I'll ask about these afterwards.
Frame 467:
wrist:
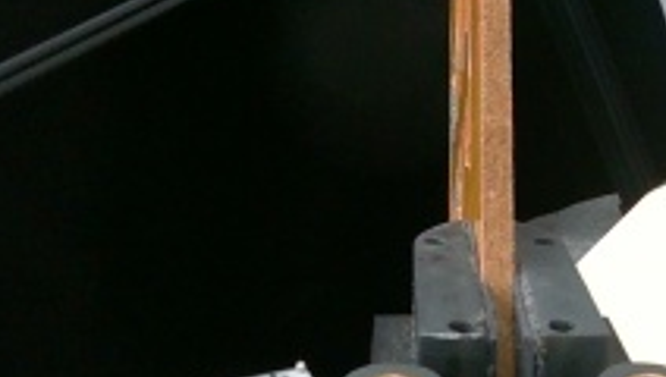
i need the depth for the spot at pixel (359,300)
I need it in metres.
1.45 m
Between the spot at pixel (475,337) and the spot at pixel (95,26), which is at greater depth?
The spot at pixel (95,26)
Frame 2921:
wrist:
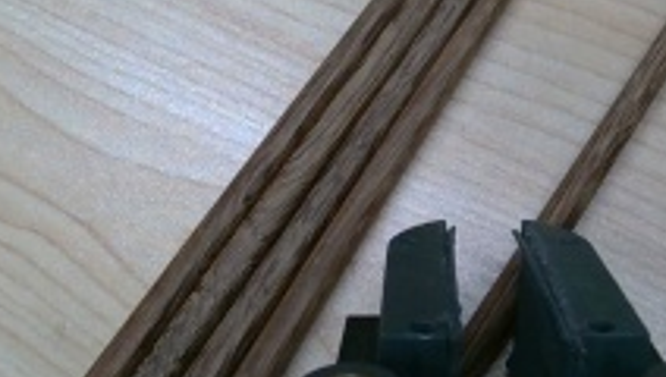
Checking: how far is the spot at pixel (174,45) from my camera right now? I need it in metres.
0.14 m
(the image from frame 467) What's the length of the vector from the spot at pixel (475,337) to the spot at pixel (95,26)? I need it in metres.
1.17 m
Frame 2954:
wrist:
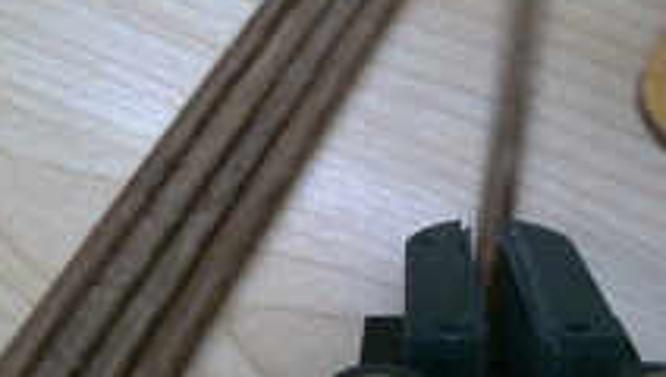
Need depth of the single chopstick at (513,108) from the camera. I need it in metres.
0.12 m
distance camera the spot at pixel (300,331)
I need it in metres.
0.11 m
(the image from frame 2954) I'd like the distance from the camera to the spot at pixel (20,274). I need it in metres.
0.13 m
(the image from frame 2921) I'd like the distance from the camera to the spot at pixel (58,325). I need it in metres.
0.12 m
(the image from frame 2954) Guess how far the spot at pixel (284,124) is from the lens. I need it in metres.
0.13 m
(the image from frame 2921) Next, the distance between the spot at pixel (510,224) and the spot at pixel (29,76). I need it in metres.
0.10 m
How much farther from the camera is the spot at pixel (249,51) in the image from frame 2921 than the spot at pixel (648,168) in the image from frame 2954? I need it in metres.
0.02 m
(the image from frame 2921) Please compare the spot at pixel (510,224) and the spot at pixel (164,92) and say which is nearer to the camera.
The spot at pixel (510,224)
